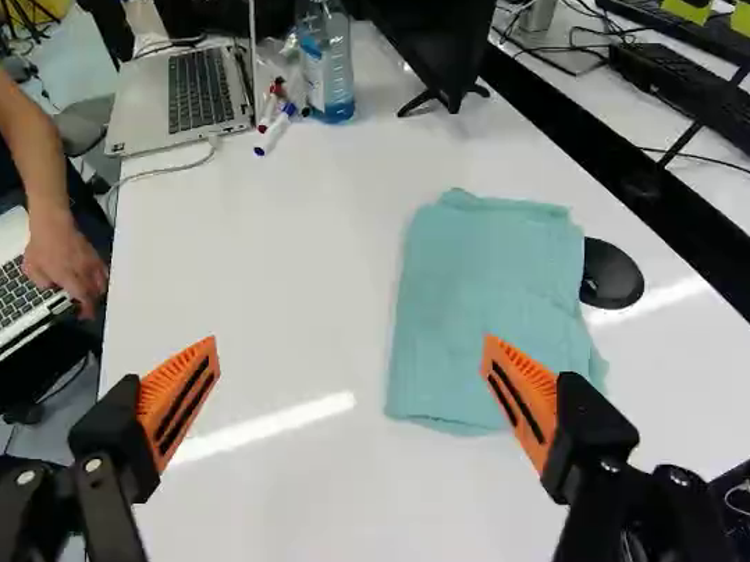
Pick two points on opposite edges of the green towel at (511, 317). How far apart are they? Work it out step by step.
Actual size ≈ 16.5 cm
Opposite edges: (397, 304), (585, 326)
Size in the image = √((585 − 397)² + (326 − 304)²) = 189 px
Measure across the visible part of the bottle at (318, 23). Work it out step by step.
Actual size ≈ 6.8 cm
Opposite edges: (296, 25), (348, 22)
Size in the image = √((348 − 296)² + (25 − 22)²) = 52 px
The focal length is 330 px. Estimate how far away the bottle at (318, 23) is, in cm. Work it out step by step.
Depth = focal length × actual size / size in the image = 330 × 6.8 / 52 = 43.2 cm
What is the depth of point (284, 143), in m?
0.493
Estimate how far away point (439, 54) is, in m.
0.437
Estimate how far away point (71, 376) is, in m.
1.110
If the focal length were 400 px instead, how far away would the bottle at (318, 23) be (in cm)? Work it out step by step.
Depth = focal length × actual size / size in the image = 400 × 6.8 / 52 = 52.3 cm
